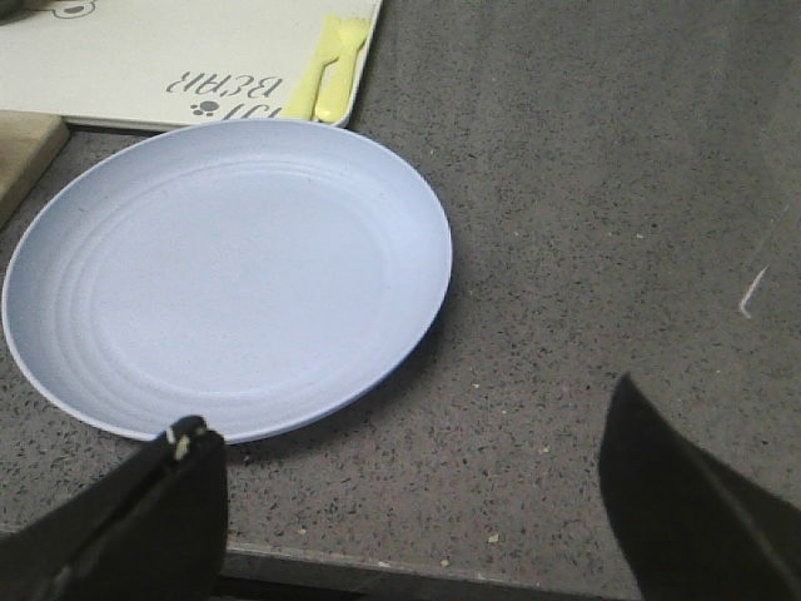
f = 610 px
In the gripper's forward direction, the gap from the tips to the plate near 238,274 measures 9.1 in.
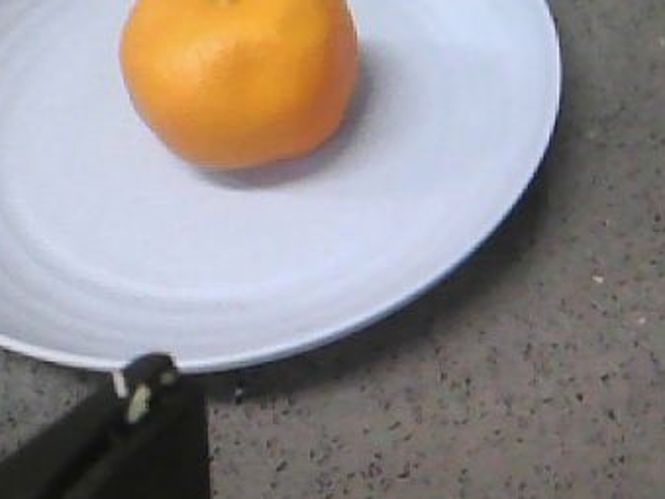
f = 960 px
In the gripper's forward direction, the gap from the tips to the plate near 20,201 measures 7.8 in.
